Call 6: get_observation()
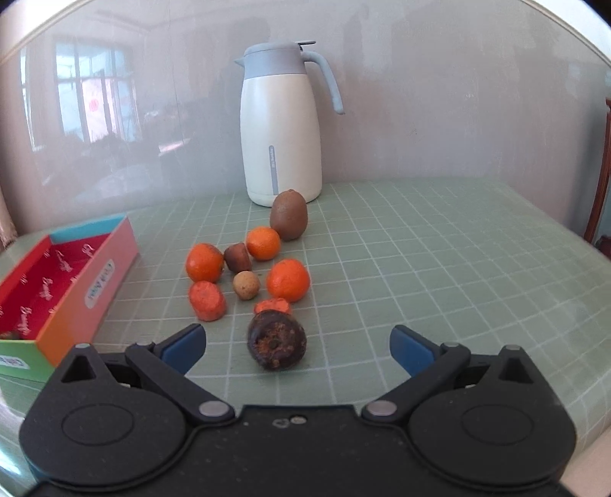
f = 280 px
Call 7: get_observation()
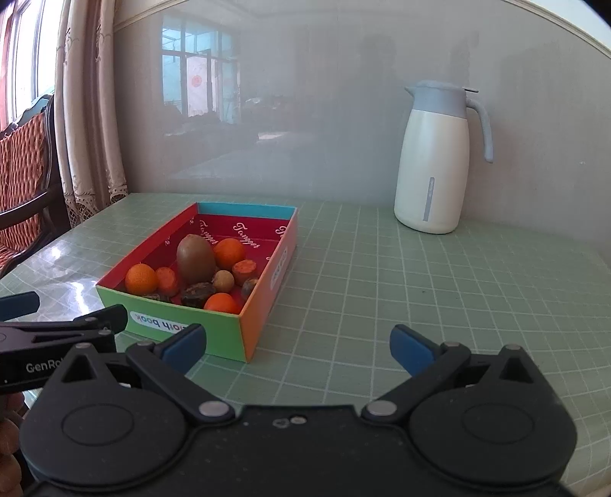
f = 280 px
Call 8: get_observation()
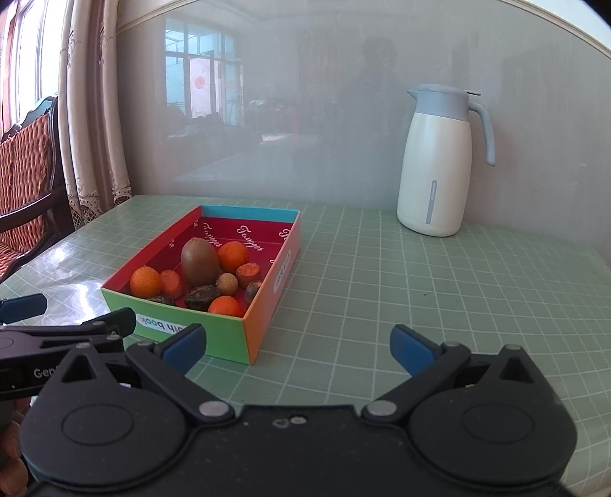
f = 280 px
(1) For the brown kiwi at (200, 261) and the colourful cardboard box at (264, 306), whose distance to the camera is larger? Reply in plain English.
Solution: That would be the brown kiwi.
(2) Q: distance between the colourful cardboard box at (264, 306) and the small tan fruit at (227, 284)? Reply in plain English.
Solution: Around 7.0cm, point to point.
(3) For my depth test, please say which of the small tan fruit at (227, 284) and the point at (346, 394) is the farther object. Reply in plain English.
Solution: The small tan fruit at (227, 284) is deeper.
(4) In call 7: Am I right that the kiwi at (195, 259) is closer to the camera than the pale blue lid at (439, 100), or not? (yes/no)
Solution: Yes
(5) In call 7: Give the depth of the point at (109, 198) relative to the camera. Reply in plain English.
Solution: 68.5cm or so.
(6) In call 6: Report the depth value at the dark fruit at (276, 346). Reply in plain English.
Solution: It's about 18.6cm away.
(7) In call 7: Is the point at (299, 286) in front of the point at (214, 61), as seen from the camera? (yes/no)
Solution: Yes
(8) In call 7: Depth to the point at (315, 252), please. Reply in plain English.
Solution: The point at (315, 252) sits about 40.7cm away.
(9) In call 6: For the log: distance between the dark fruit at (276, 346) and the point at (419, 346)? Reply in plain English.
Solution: It comes to 11.0cm.
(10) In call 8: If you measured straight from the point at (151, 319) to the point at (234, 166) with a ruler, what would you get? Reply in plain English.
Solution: Roughly 48.4cm in a straight line.
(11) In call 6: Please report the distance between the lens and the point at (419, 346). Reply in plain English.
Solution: The depth is 9.8cm.
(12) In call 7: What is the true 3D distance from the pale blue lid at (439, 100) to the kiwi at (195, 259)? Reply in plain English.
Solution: I'd say 42.7cm.
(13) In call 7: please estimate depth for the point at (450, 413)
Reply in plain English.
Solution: Looks like 5.0cm.
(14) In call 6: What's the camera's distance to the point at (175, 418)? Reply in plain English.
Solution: It's roughly 5.0cm from the lens.
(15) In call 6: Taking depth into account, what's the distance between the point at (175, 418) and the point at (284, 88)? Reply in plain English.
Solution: Roughly 41.6cm.
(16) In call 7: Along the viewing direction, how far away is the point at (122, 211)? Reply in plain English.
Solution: 56.4cm.
